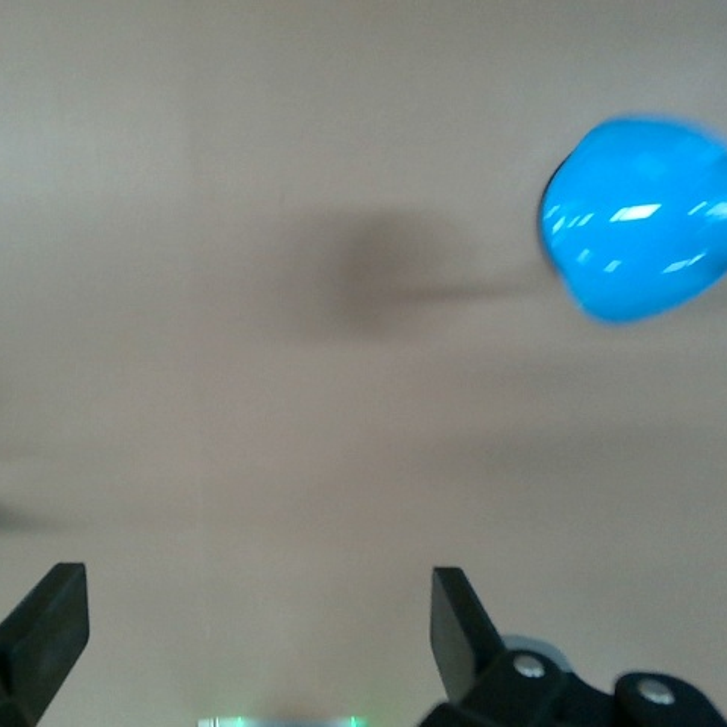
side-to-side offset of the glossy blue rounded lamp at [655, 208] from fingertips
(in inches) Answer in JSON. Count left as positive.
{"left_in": -7.6}
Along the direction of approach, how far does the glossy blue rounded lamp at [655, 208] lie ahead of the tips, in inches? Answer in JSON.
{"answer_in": 5.9}
